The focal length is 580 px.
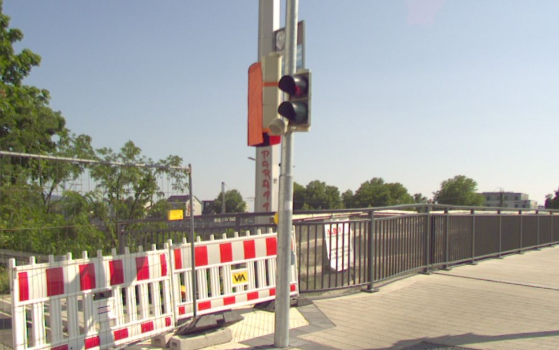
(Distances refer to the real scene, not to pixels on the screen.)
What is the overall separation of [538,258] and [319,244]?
29.5ft

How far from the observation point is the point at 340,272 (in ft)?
28.9

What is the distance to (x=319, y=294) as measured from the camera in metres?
10.2

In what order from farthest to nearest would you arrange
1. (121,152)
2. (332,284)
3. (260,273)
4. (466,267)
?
(121,152) > (466,267) > (260,273) > (332,284)

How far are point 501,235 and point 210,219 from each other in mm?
9833

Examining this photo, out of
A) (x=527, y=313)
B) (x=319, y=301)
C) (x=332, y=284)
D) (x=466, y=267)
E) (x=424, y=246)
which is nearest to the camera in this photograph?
(x=527, y=313)

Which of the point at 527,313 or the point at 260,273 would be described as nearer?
the point at 527,313

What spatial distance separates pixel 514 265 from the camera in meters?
14.2

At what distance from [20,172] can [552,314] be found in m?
16.5

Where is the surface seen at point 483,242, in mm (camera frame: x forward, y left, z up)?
(14376, -4765, -1578)

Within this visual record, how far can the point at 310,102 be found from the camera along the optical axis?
6021mm

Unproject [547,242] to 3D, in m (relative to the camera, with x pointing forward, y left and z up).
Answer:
(20.77, -8.97, -2.24)

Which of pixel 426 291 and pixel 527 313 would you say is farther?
pixel 426 291

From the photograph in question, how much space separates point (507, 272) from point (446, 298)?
425 centimetres

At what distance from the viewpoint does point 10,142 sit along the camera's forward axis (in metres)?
19.3

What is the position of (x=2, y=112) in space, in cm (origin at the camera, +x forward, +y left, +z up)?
(1974, 996, 218)

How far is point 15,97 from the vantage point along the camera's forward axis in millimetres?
21294

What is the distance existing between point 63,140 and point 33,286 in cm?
1196

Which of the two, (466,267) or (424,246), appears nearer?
(424,246)

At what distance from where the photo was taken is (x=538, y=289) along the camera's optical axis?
9.99m

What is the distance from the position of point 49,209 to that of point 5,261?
15618 millimetres

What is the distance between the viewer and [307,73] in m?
6.04

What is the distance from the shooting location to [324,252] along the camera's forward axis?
1055cm
